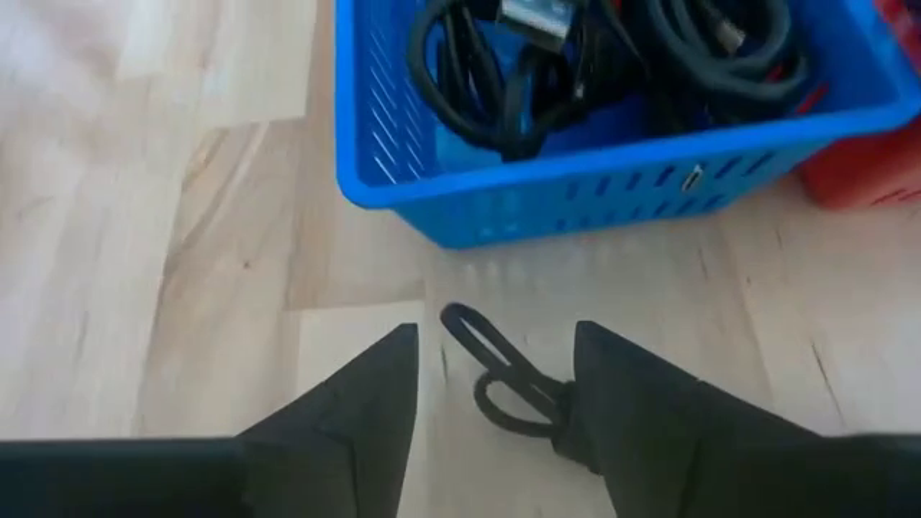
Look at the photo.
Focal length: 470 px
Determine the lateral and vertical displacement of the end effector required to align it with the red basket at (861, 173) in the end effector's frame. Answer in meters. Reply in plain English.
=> The alignment correction needed for the red basket at (861, 173) in the gripper's own frame is 0.091 m to the right and 0.036 m up.
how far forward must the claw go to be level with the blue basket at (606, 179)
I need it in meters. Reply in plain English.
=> Looking down the gripper's axis, the fingertips are behind the blue basket at (606, 179) by 0.007 m.
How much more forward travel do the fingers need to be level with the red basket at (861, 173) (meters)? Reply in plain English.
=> To be level with the red basket at (861, 173), the gripper must still advance 0.021 m.
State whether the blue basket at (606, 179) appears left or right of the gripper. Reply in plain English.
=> To center on the blue basket at (606, 179), the arm must translate right.
